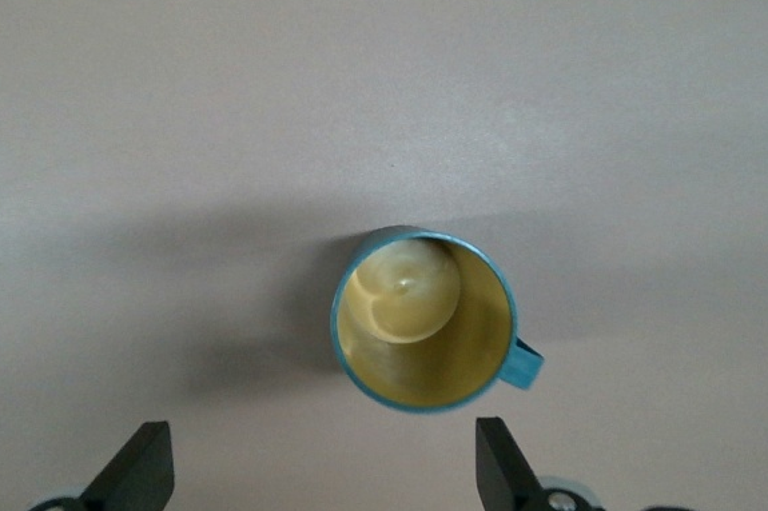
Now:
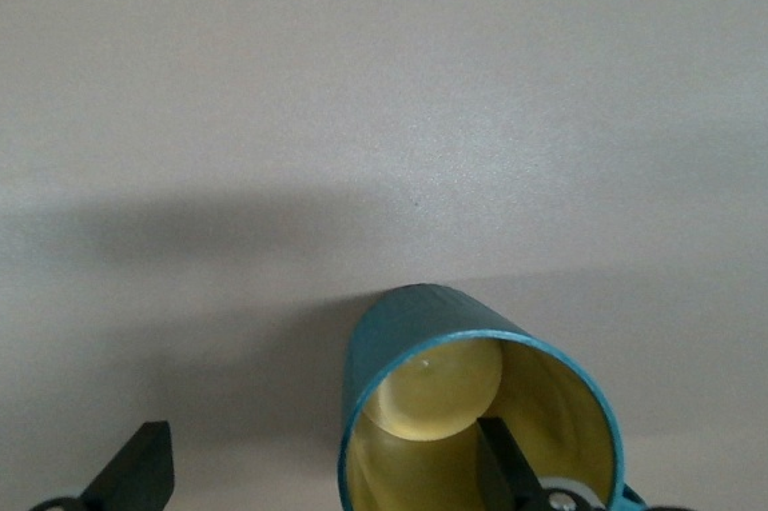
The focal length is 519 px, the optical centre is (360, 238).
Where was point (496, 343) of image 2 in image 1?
[455, 268]
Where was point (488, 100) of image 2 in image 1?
[444, 87]
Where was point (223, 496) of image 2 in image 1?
[254, 387]
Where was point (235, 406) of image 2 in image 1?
[262, 318]
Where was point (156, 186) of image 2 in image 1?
[201, 156]
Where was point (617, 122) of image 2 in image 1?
[543, 100]
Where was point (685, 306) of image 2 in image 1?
[600, 239]
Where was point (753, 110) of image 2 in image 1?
[648, 88]
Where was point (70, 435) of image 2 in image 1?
[142, 341]
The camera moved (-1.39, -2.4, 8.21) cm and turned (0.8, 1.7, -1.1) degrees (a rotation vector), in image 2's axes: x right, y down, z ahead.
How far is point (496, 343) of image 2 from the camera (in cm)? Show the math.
In image 1: (455, 268)
Lens distortion: small
With the camera's turn undone = (455, 268) rotated by (-0.8, -1.7, 1.1) degrees = (439, 277)
Disparity in y = 277 - 343 = -66 px
Pixels from centre = 277 - 238 = 39 px
Depth = (focal length * move down - pixels from centre * move ahead) / disparity = (519 * (-2.4) - 39 * 8.21) / (-66) = (-1245.6 - 320.19) / (-66) = -1565.79 / (-66) = 23.7 cm
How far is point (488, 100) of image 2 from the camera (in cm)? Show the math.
In image 1: (444, 87)
Lens distortion: small
With the camera's turn undone = (444, 87) rotated by (-0.8, -1.7, 1.1) degrees = (431, 97)
Disparity in x = 431 - 488 = -57 px
Pixels from centre = 431 - 360 = 71 px
Depth = (focal length * move right - pixels from centre * move ahead) / disparity = (519 * (-1.39) - 71 * 8.21) / (-57) = (-721.41 - 582.91) / (-57) = -1304.32 / (-57) = 22.9 cm
